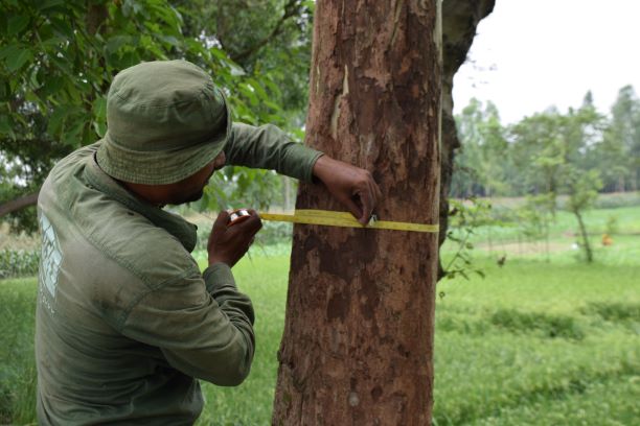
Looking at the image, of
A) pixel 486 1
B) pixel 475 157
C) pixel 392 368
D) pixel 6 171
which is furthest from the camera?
pixel 475 157

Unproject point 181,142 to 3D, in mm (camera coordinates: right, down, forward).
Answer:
(-292, -149, 1284)

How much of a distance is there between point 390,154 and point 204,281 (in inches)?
22.1

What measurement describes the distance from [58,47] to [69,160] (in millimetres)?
1047

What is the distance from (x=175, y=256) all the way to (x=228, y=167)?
82.5 inches

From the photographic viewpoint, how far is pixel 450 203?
15.6 ft

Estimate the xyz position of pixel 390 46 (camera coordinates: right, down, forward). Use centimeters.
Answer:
(18, -42, 155)

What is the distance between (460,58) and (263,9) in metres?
4.19

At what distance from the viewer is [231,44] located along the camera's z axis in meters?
7.43

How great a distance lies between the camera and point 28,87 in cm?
325

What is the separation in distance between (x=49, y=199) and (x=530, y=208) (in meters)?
18.3

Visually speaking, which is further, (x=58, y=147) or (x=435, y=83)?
(x=58, y=147)

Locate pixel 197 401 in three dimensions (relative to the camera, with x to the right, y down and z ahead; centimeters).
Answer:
(-33, 51, 163)

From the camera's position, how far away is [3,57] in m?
2.45

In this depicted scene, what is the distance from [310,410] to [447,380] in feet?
12.9

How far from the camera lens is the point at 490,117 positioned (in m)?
18.4

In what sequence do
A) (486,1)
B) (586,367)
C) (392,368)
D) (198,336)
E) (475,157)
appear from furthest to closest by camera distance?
1. (475,157)
2. (586,367)
3. (486,1)
4. (392,368)
5. (198,336)

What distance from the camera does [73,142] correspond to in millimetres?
2623

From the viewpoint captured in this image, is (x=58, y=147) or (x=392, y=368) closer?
(x=392, y=368)

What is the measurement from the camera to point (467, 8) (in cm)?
382

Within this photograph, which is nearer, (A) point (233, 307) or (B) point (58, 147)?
(A) point (233, 307)

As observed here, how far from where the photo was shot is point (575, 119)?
16656 mm

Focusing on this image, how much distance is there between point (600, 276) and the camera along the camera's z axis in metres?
13.2
